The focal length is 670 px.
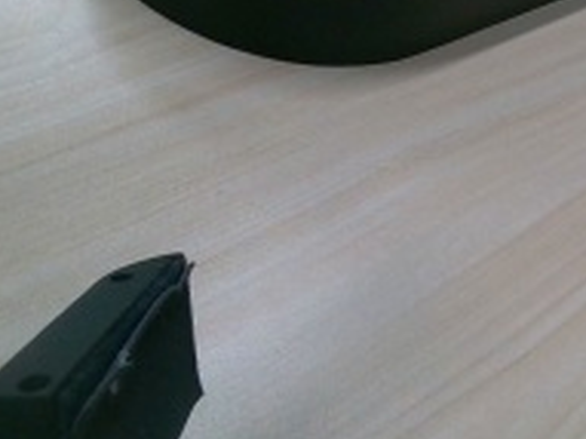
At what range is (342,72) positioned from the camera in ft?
0.696

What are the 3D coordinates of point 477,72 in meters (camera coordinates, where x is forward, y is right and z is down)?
(0.225, 0.063, -0.051)

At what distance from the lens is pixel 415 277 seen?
17.4cm

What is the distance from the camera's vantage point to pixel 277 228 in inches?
6.91

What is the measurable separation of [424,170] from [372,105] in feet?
0.090

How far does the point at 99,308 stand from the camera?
83 mm

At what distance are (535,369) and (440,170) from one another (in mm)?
65

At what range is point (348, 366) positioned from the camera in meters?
0.157

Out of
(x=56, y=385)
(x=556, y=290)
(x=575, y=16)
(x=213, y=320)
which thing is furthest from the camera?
(x=575, y=16)

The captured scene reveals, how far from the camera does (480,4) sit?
222mm

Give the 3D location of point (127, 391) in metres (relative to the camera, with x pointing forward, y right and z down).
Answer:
(0.077, -0.018, 0.020)

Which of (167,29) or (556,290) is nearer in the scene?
(556,290)

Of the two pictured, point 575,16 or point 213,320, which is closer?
point 213,320

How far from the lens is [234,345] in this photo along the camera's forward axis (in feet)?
0.510

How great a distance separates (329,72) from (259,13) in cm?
2.9

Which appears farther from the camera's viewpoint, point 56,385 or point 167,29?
point 167,29

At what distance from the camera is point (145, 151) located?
182 millimetres

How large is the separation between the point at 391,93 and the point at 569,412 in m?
0.110

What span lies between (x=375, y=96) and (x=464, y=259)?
0.201 ft

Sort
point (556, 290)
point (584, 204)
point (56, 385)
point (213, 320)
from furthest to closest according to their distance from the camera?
point (584, 204), point (556, 290), point (213, 320), point (56, 385)

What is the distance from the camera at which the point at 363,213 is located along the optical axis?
0.601ft

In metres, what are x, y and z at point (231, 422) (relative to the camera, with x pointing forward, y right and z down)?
(0.145, -0.013, 0.044)

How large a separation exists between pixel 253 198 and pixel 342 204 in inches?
0.96
